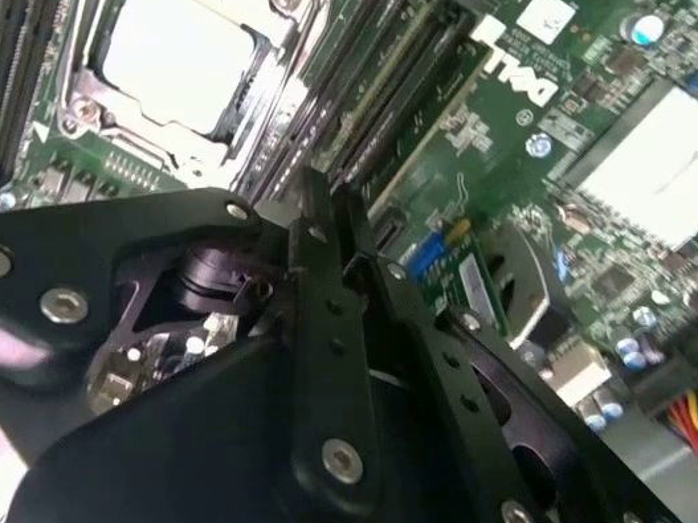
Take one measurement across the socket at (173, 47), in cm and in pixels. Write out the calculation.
Actual size ≈ 8.0 cm
Edges: (68, 23), (297, 77)
Size in pixels = √((297 − 68)² + (77 − 23)²) = 235 px
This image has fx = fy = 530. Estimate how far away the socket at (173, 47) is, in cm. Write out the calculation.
Depth = focal length × actual size ÷ size in pixels = 530 × 8.0 ÷ 235 = 18.0 cm
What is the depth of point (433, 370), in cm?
8.9
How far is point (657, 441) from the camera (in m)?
0.212
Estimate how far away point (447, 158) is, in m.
0.186
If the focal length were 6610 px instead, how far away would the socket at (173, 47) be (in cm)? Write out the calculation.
Depth = focal length × actual size ÷ size in pixels = 6610 × 8.0 ÷ 235 = 225.0 cm
